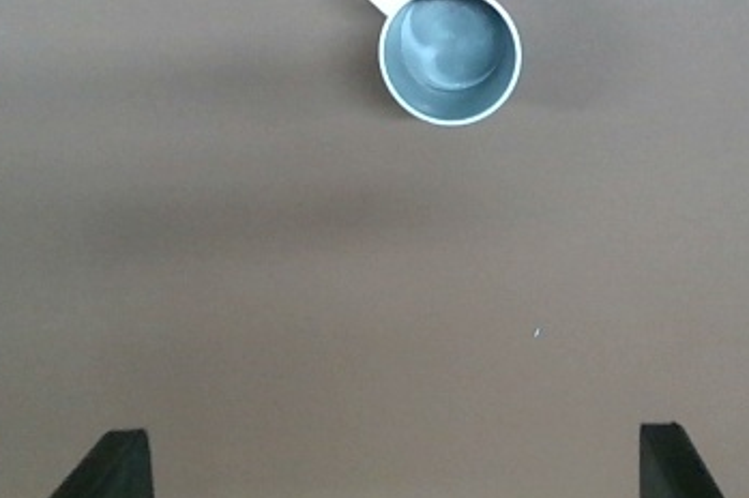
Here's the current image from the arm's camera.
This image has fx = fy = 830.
### To aim at the cup located at x=451, y=41, where should the TCP go, across and up or down, in cm? Leave out the unit. Count right and down as positive.
[+1.3, -7.7]

### Robot self-check: advance 70 centimeters in gripper direction; still short of the cup located at x=451, y=41?
no

